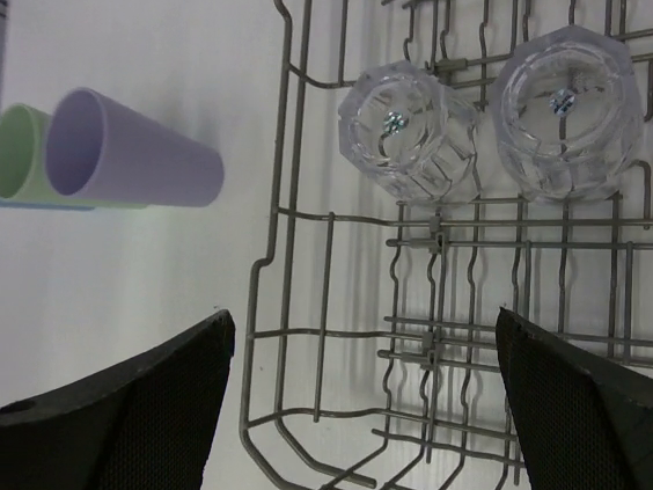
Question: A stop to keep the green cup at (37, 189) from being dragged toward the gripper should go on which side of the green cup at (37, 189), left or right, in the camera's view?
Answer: right

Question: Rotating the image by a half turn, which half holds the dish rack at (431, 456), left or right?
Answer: left

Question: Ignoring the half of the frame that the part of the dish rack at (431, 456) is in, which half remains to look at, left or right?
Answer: left

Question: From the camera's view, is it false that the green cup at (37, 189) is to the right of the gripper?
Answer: yes

